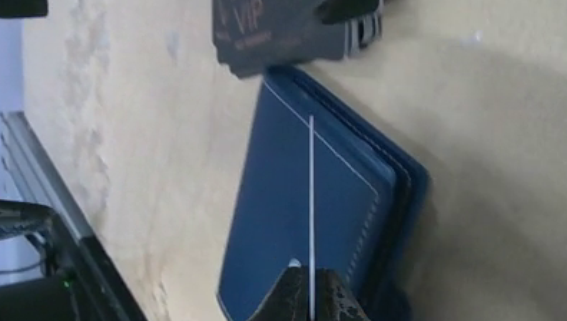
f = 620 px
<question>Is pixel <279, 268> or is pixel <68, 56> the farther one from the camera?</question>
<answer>Pixel <68, 56>.</answer>
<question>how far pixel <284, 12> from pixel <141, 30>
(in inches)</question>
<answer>6.4 inches.</answer>
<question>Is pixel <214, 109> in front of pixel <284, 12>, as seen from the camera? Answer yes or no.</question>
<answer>No.</answer>
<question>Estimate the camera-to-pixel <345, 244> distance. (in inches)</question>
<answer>7.2 inches.</answer>
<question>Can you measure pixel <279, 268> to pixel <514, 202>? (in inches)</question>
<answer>3.6 inches.</answer>
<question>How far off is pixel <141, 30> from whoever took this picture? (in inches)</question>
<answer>13.6 inches.</answer>
